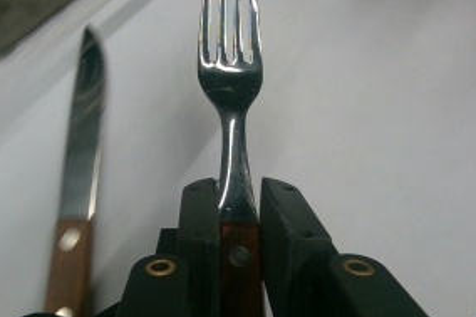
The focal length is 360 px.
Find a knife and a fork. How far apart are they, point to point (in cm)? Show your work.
Knife: pixel (79, 156), depth ≈ 15.2 cm
Fork: pixel (232, 77), depth ≈ 11.0 cm
Gap across the image ≈ 6.4 cm
Depth gap = 15.2 - 11.0 = 4.2 cm
Straight-line distance = sqrt(gap across the image^2 + depth gap^2) = sqrt(6.4^2 + 4.2^2) = 7.7 cm
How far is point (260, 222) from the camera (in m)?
0.10
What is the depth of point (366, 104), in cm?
17.7
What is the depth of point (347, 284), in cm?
6.4
